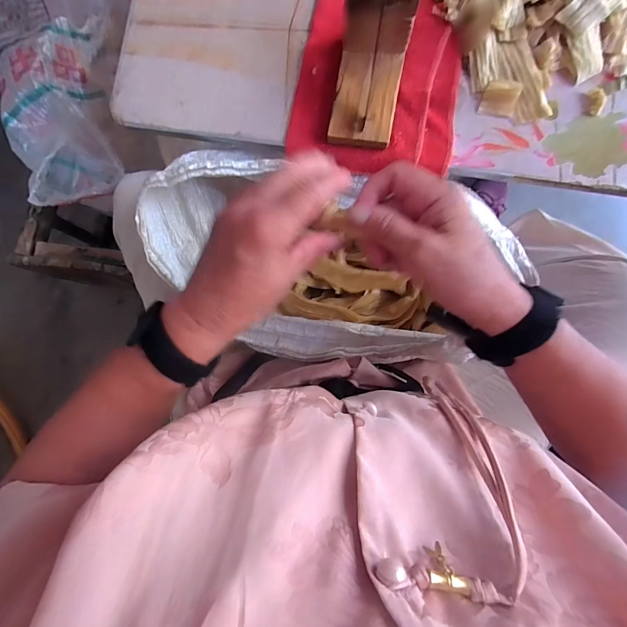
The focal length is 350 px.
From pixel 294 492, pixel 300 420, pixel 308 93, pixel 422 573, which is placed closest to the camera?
pixel 422 573

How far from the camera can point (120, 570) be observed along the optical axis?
0.135 meters

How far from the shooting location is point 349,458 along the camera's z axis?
0.652ft

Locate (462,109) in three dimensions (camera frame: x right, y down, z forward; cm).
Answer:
(14.4, -20.0, 35.1)

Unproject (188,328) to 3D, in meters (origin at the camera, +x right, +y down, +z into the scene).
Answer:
(-0.088, 0.010, 0.235)

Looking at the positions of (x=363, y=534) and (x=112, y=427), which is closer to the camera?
(x=363, y=534)

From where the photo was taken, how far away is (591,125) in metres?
0.344

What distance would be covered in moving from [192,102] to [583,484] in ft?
1.562

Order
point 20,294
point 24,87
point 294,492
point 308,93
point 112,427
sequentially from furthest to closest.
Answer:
1. point 20,294
2. point 24,87
3. point 308,93
4. point 112,427
5. point 294,492

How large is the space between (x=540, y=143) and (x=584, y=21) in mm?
103

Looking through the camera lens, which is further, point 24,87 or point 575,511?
point 24,87

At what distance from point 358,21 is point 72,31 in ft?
1.512

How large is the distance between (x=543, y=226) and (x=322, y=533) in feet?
1.921

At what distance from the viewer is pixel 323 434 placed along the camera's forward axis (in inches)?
7.97

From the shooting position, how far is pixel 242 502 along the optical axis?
16.7cm

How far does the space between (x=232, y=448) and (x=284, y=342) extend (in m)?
0.189

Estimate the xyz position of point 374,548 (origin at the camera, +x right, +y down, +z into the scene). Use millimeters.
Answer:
(27, 108, 163)

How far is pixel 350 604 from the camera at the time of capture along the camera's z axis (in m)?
0.144

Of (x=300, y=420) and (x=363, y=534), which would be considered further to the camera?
(x=300, y=420)

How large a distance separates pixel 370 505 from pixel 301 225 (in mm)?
165

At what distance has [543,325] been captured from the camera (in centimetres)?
24.4

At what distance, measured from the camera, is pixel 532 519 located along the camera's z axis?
193 millimetres

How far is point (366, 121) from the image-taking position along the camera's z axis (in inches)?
13.34
